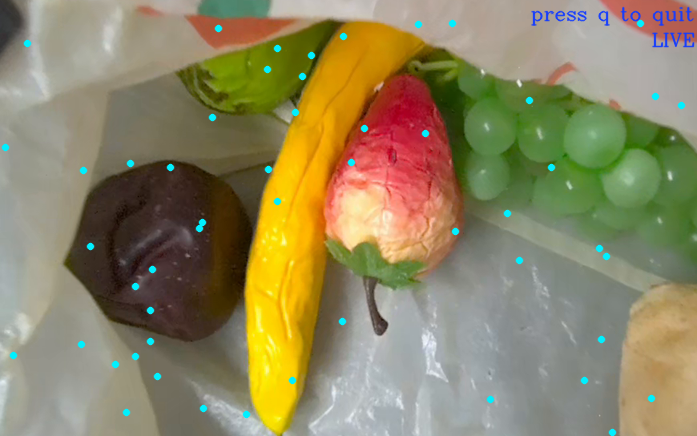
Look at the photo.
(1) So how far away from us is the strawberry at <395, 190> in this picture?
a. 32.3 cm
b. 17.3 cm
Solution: b. 17.3 cm
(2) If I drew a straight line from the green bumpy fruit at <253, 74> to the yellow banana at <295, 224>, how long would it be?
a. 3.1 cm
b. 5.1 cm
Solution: b. 5.1 cm
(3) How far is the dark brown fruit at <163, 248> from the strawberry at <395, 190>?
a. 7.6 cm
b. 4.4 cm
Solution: a. 7.6 cm
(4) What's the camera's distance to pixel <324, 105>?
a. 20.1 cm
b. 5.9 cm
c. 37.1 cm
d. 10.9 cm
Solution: a. 20.1 cm
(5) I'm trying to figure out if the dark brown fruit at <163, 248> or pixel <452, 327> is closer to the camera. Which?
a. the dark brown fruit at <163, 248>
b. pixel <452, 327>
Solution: a. the dark brown fruit at <163, 248>
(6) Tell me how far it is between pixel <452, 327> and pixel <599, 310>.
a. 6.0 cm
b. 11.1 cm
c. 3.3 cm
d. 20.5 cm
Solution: a. 6.0 cm
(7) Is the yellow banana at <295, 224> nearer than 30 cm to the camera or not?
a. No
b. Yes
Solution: b. Yes
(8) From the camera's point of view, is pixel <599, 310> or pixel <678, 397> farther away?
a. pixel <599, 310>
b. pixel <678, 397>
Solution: a. pixel <599, 310>
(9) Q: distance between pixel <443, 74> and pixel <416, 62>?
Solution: 1.2 cm
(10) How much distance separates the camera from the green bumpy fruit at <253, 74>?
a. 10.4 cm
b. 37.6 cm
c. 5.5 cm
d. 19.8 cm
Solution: d. 19.8 cm
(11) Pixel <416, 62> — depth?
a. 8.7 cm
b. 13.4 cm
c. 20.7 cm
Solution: c. 20.7 cm
